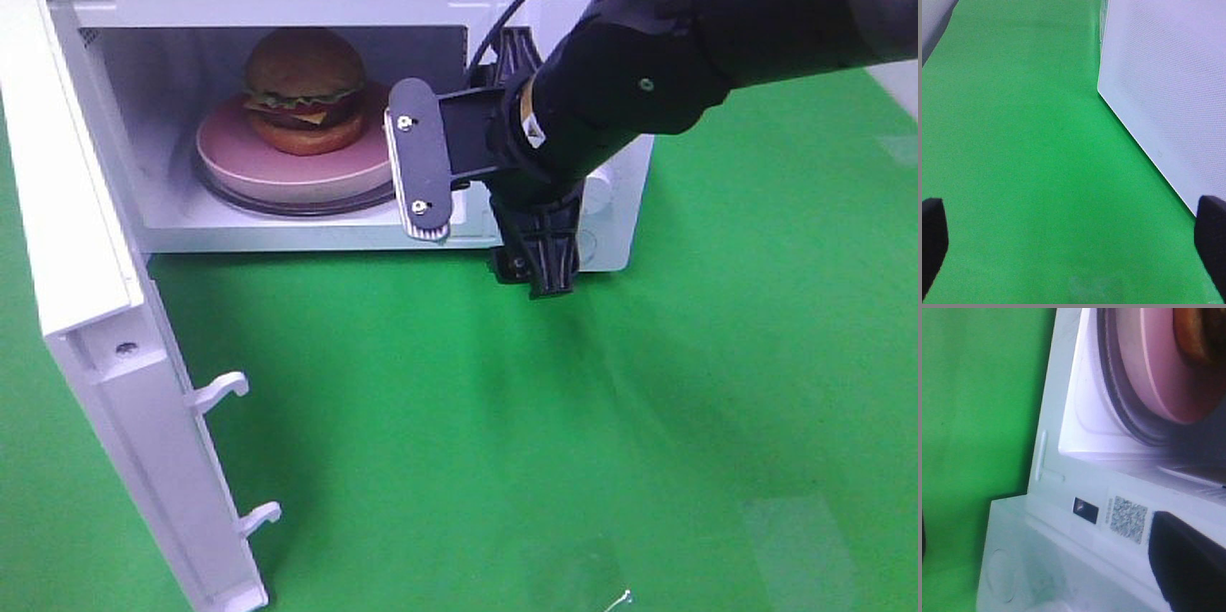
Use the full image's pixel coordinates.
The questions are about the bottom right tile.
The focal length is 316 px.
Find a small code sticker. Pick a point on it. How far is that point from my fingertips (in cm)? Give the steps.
Where the fingertips would meet: pixel (1041, 530), depth ≈ 12.0 cm
Small code sticker: pixel (1130, 519), depth ≈ 18.9 cm
Forward = object depth - fingertip depth = 18.9 - 12.0 = 6.9 cm
Right of the fingertips ≈ 5.2 cm
Down from the fingertips ≈ 1.1 cm
Total distance = sqrt(forward^2 + right^2 + down^2) = sqrt(6.9^2 + 5.2^2 + 1.1^2) = 8.7 cm
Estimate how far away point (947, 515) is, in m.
0.237
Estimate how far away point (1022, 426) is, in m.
0.265
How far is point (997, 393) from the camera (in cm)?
24.3
